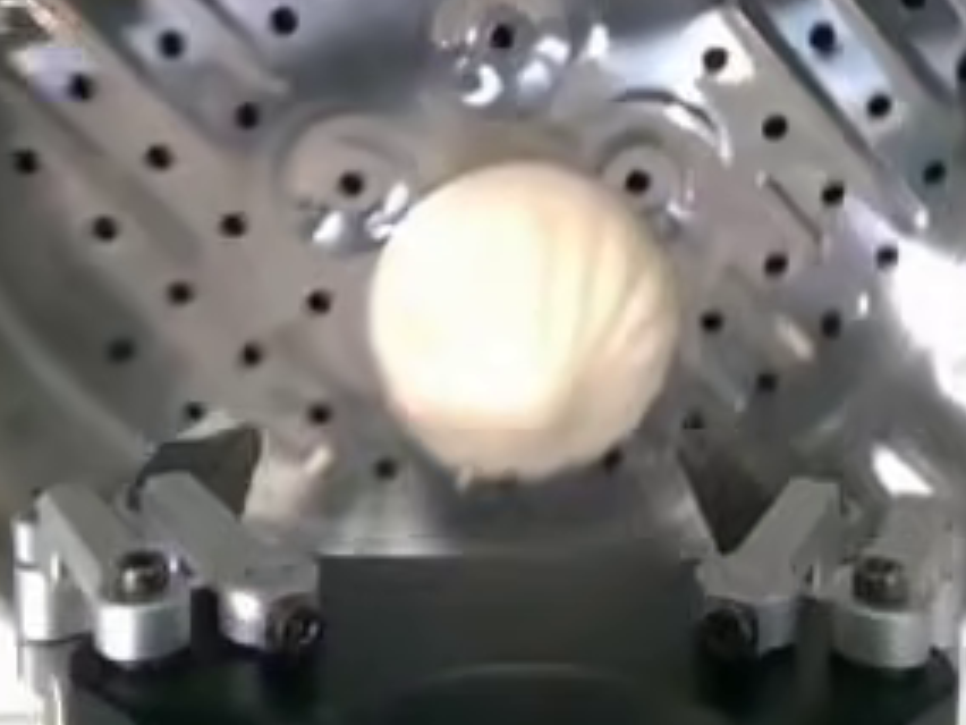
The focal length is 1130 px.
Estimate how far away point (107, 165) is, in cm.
27.4
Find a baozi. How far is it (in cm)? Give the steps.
Position in the image: (518, 325)
Endpoints: (473, 171), (572, 468)
Size in pixels = sqrt((572 - 473)**2 + (468 - 171)**2) = 313 px
Real size ~ 7.4 cm
Depth = focal length * real size / size in pixels = 1130 * 7.4 / 313 = 26.7 cm
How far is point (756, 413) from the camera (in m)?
0.301
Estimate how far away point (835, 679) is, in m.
0.144
